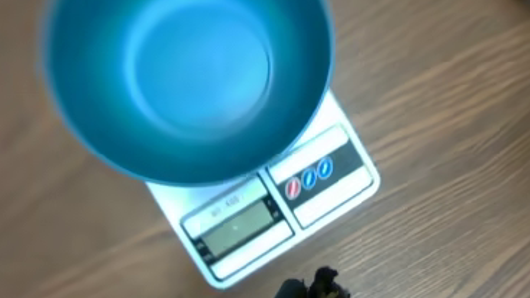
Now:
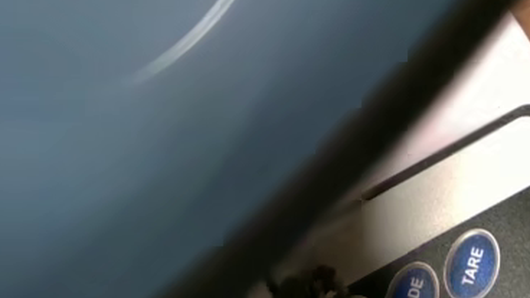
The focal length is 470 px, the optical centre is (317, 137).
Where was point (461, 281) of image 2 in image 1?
[322, 172]
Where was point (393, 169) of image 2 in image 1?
[302, 143]
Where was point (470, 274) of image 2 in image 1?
[324, 170]
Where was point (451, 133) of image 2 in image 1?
[317, 132]
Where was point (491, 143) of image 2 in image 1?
[328, 134]
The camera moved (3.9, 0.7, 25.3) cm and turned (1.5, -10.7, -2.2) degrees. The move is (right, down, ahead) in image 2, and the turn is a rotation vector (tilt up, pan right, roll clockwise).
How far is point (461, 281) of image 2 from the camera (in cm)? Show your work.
Same point in image 1: (322, 172)
Lens distortion: small
With the camera's turn undone = (322, 172) rotated by (-1.5, 10.7, 2.2) degrees = (409, 187)
Shift in y = 187 - 281 = -94 px
Pixels from centre = 187 - 137 = 50 px
Depth = (focal length * move down - pixels from centre * move ahead) / shift = (470 * 0.7 - 50 * 25.3) / (-94) = (329 - 1265) / (-94) = -936 / (-94) = 10.0 cm
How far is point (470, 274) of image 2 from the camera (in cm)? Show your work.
Same point in image 1: (324, 170)
Lens distortion: small
With the camera's turn undone = (324, 170) rotated by (-1.5, 10.7, 2.2) degrees = (412, 185)
Shift in y = 185 - 274 = -89 px
Pixels from centre = 185 - 137 = 48 px
Depth = (focal length * move down - pixels from centre * move ahead) / shift = (470 * 0.7 - 48 * 25.3) / (-89) = (329 - 1214.4) / (-89) = -885.4 / (-89) = 9.9 cm
